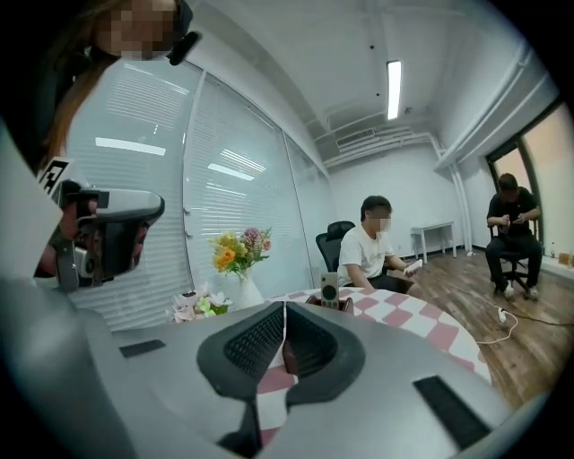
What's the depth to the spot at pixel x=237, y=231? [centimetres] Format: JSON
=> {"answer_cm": 70.6}
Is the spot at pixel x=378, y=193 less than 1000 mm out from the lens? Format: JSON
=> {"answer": false}
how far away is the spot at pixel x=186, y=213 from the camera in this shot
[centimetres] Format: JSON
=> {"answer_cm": 48.1}
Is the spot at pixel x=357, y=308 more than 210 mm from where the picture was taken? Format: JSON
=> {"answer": true}
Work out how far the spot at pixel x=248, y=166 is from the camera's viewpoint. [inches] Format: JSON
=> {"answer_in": 34.2}
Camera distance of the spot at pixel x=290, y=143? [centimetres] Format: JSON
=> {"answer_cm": 156.8}
